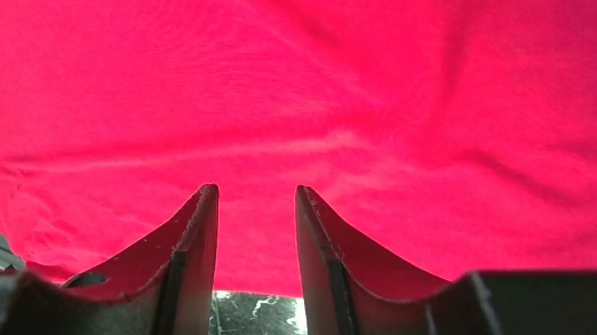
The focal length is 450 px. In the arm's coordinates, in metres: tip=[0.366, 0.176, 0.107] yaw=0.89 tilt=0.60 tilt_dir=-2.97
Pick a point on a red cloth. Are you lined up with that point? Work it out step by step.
Red cloth: at (384, 32)
Spot straight below the gripper: (343, 94)
Offset right in the image ≈ 0.016 m
Offset up in the image ≈ 0.032 m
Image right, in the arm's axes = (cos(yaw), sin(yaw)) = (cos(0.89), sin(0.89)) = (0.629, 0.777)
Image up, in the arm's axes = (-sin(yaw), cos(yaw)) = (-0.777, 0.629)
Move = offset right × image right + offset up × image up = 0.016 × (0.629, 0.777) + 0.032 × (-0.777, 0.629) = (-0.015, 0.033) m
New position = tip + move = (0.366, 0.176) + (-0.015, 0.033) = (0.351, 0.209) m
Length of the move = √((-0.015)² + 0.033²) = 0.036 m
Lined up (within 0.02 m)? 0.036 ≥ 0.02, so no
